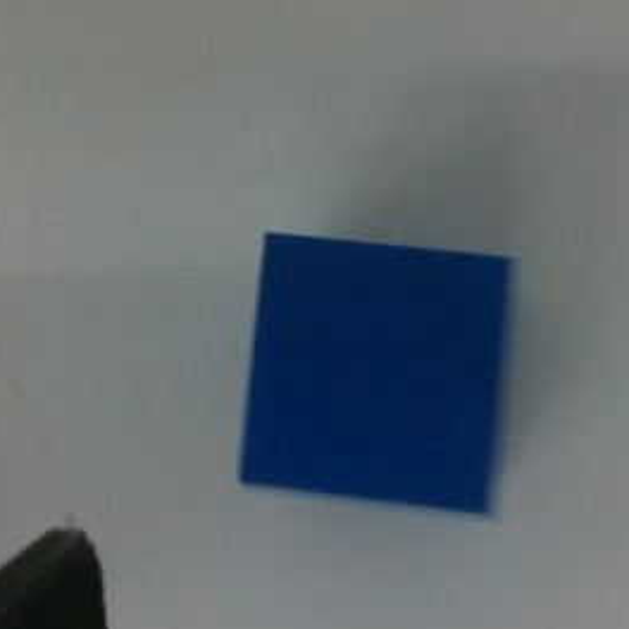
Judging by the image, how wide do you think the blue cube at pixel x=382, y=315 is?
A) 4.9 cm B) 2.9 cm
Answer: A
